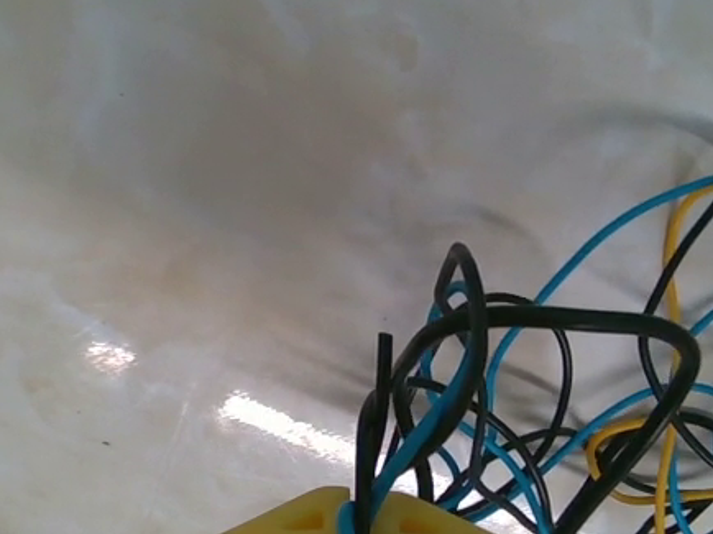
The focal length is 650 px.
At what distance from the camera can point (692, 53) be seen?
131 millimetres

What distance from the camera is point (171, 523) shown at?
15.4cm

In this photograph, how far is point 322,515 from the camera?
8.2 centimetres

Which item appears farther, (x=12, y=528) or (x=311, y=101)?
(x=12, y=528)

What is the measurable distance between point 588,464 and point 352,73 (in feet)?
0.339

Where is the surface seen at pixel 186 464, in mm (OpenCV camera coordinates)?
(-40, 46, 150)

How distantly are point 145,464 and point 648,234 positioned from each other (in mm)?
125

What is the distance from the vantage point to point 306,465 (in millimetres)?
151

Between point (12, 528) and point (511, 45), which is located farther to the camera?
point (12, 528)

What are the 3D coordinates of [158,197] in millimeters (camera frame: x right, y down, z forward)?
(-41, -14, 135)

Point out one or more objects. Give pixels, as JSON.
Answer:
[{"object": "knot", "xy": [633, 432]}]

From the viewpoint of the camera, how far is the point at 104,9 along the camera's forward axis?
0.416ft

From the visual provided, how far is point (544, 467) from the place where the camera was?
0.151 m

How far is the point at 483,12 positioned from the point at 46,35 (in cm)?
8.6

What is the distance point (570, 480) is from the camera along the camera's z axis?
153mm

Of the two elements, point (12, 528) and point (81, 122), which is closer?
point (81, 122)

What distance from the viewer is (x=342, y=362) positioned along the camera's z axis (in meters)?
0.145

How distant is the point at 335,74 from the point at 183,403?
3.13 inches
